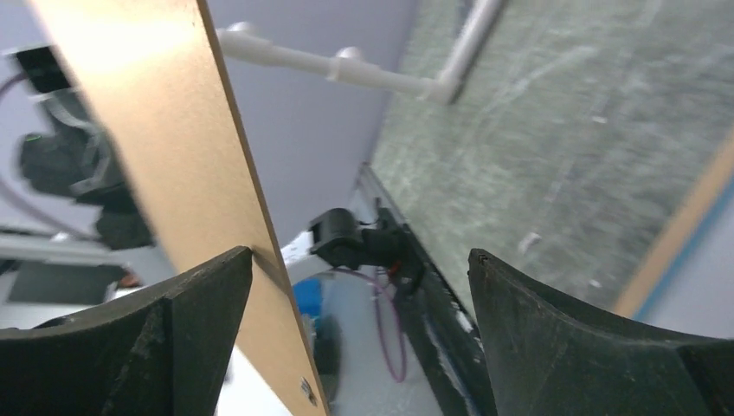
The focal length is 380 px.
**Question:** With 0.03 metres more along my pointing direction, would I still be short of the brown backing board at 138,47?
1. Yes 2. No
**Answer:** 1.

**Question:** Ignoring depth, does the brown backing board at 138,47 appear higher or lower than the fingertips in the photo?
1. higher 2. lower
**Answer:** 1.

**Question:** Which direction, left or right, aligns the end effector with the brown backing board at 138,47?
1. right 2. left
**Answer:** 2.

